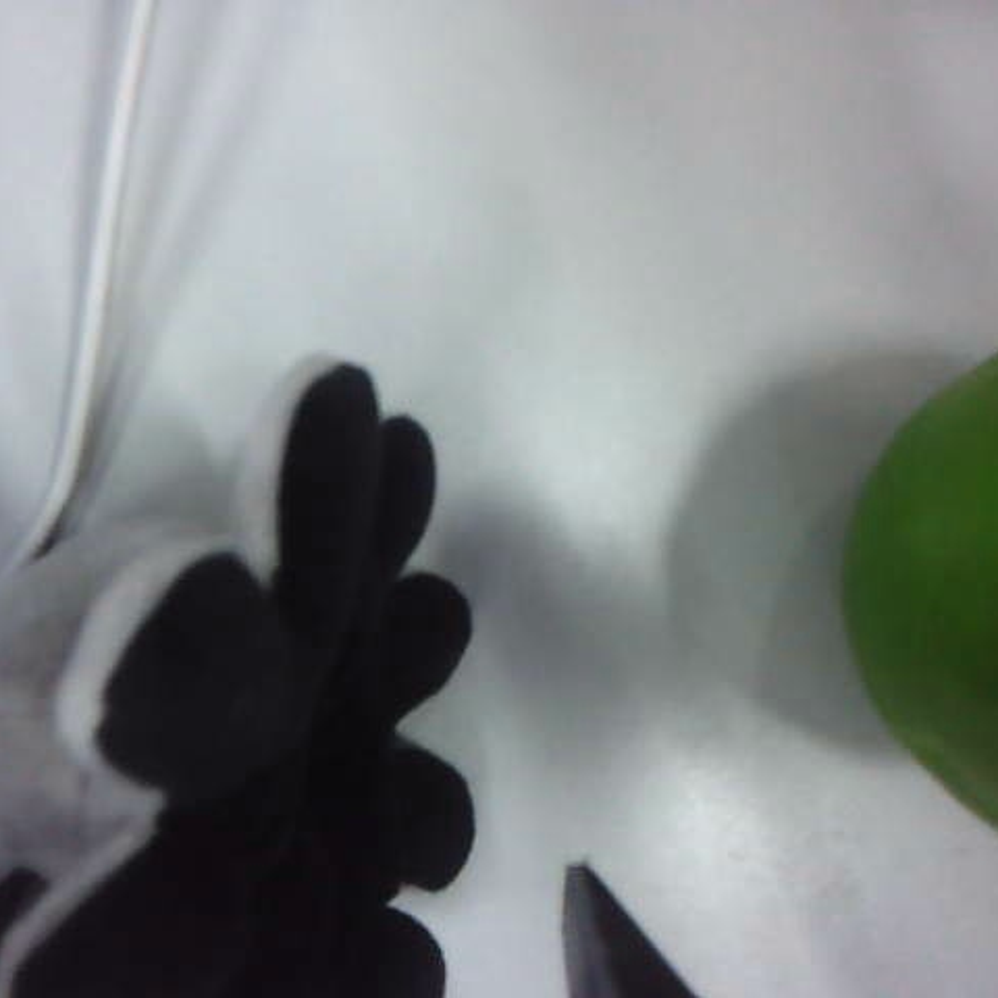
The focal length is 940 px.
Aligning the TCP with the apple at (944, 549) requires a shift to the right.
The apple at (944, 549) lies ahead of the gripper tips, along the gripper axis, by 3.8 cm.
